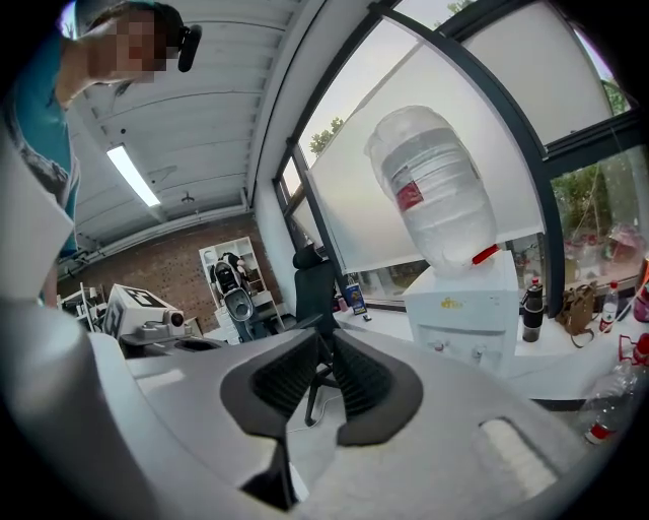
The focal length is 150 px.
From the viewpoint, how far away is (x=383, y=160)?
0.371 meters

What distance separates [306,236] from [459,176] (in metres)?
2.031

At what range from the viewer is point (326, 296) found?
108.7 cm

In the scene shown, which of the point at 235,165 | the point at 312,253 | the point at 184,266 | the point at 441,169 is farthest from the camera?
the point at 184,266

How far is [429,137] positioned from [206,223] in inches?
134.68

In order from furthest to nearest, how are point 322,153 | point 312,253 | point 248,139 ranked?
point 248,139 > point 322,153 > point 312,253

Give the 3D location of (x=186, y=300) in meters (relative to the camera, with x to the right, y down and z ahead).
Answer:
(-2.538, 0.825, 2.172)

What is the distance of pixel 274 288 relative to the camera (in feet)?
9.769

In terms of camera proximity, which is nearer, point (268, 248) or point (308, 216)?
point (308, 216)

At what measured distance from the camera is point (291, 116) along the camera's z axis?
132.3 cm

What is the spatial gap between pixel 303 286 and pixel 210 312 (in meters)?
2.356

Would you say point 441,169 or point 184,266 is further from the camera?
point 184,266

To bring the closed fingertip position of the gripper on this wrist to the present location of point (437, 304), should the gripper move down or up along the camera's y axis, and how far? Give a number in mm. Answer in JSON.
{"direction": "down", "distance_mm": 68}

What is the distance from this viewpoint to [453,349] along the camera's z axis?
0.303 m

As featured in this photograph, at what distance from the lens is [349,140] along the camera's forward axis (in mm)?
1082

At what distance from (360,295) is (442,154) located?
4.029 feet

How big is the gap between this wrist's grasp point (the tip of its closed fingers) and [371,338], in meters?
0.042

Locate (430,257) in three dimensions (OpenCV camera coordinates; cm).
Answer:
(29.0, 0.7, 37.2)

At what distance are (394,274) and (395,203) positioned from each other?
966mm

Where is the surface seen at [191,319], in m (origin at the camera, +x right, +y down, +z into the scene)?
(-2.421, 1.166, 2.128)

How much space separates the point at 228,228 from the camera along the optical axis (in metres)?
2.728

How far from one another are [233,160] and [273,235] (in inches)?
51.03

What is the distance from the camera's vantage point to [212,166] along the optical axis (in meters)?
1.718

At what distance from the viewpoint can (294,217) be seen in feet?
7.491

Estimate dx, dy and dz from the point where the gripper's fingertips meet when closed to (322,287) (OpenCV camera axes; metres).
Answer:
(-0.007, 0.194, 1.025)

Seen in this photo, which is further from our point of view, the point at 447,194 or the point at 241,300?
the point at 241,300

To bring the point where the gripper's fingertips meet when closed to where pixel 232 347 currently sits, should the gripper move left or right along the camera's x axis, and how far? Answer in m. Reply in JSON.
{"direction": "left", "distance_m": 0.034}
